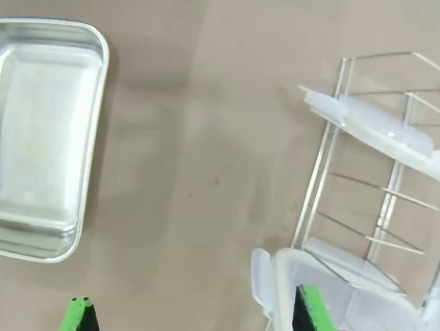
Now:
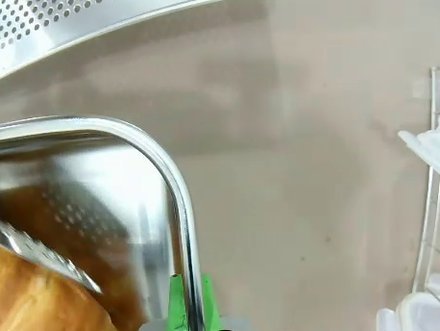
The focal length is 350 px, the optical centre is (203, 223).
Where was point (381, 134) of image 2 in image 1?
[284, 100]
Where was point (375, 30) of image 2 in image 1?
[300, 16]
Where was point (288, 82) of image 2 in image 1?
[213, 37]
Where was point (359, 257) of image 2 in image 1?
[244, 206]
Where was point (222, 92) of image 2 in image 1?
[154, 32]
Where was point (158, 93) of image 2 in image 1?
[99, 20]
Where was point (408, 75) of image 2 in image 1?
[320, 58]
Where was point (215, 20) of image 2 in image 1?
out of view
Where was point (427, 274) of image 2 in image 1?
[305, 236]
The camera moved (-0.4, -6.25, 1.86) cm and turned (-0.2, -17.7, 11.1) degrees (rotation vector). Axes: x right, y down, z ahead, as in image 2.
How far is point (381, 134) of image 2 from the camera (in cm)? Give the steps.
Match in image 1: (284, 100)
Lens distortion: too large to triangulate
Depth ≈ 24.7 cm
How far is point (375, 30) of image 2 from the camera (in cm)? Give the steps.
Match in image 1: (300, 16)
Lens distortion: too large to triangulate
Depth ≈ 22.2 cm
